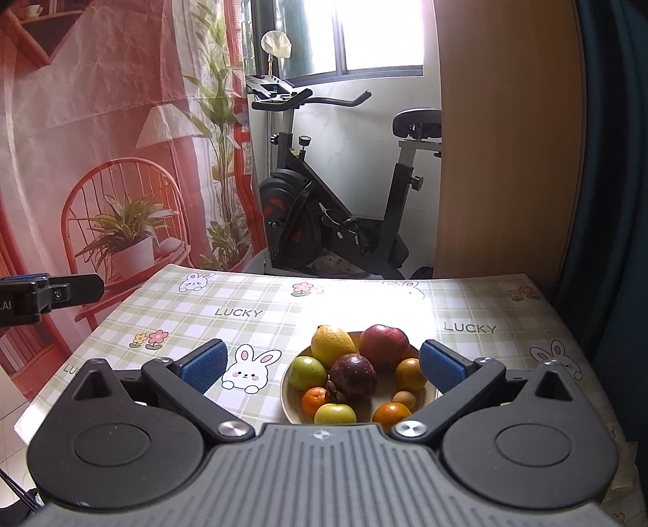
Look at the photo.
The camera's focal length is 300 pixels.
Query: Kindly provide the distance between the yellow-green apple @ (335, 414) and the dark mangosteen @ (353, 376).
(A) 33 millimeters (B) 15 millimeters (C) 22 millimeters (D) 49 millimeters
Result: D
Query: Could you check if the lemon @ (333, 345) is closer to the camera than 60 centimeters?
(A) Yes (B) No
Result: A
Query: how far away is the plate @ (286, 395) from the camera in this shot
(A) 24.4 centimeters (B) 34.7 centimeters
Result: B
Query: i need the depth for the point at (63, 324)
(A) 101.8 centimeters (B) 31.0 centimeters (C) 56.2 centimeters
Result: C
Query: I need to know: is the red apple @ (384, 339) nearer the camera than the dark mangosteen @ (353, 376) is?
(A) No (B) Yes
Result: A
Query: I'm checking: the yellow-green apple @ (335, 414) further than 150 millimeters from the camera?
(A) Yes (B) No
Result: A
